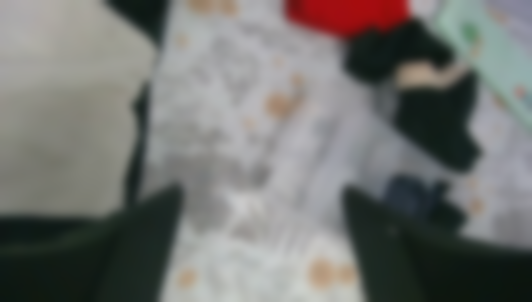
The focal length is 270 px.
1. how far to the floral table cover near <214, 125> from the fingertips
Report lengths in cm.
22.0 centimetres.
